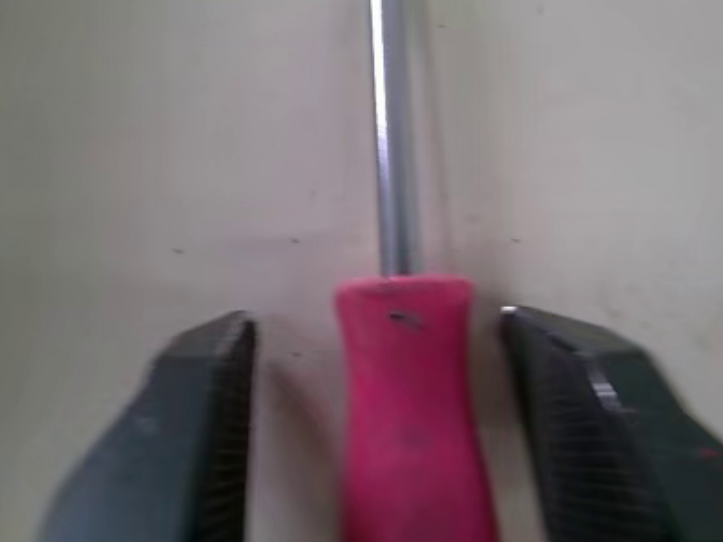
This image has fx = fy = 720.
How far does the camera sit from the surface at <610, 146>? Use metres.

0.120 metres

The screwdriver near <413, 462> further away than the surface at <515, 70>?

no

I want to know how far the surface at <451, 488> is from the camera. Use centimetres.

8.5 centimetres

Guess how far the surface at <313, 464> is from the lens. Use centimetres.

10.4 centimetres

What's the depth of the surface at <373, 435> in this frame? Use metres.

0.089 metres

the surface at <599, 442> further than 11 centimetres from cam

no

